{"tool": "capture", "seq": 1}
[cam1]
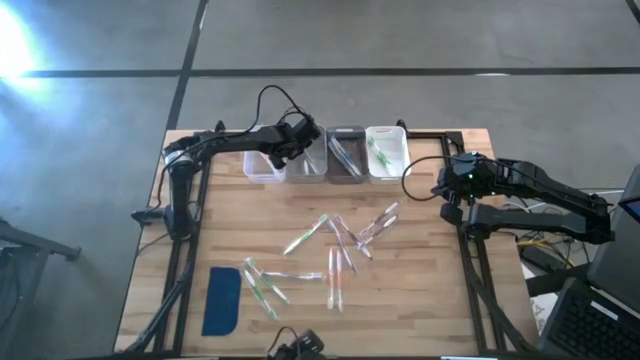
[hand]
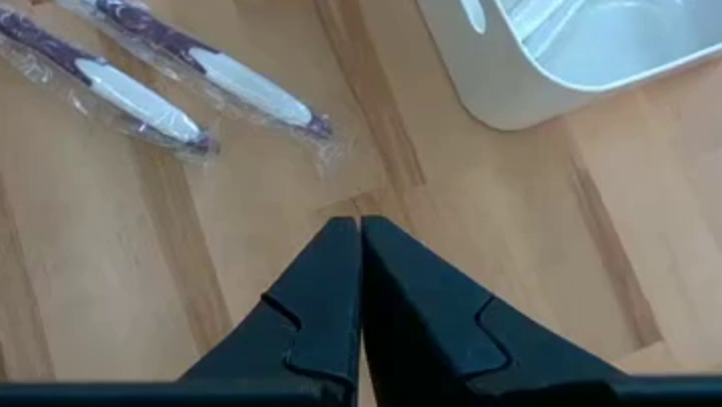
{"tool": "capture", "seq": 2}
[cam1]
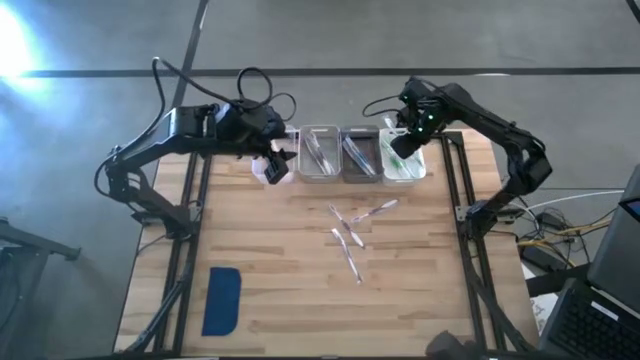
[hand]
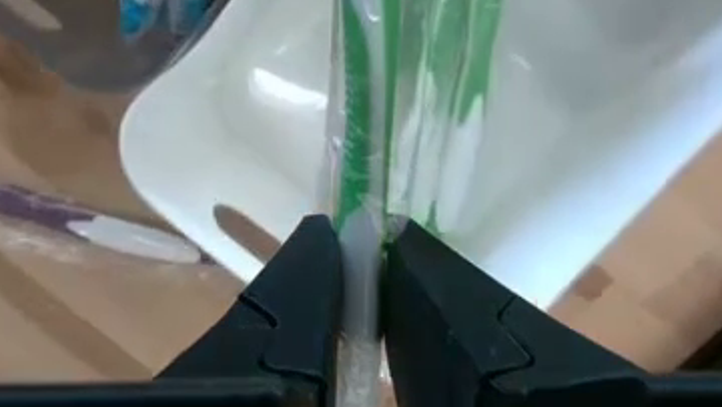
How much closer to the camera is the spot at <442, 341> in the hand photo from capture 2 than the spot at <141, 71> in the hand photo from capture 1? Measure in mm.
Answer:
204
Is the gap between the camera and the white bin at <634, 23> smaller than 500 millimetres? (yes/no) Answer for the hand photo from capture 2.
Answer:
Yes.
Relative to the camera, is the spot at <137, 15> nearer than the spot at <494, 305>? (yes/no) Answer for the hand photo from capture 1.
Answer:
No.
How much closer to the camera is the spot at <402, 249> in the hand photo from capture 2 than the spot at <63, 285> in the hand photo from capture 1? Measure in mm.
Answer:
169
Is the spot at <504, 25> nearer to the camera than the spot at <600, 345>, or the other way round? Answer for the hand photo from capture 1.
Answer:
spot at <504, 25>
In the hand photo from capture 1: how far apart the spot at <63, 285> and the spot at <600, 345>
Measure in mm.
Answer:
229
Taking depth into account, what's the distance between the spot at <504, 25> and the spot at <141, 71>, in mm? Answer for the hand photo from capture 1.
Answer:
156
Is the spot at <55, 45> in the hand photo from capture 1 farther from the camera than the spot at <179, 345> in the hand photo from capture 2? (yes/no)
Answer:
No.
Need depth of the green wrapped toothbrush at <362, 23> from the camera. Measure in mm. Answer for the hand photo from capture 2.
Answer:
99
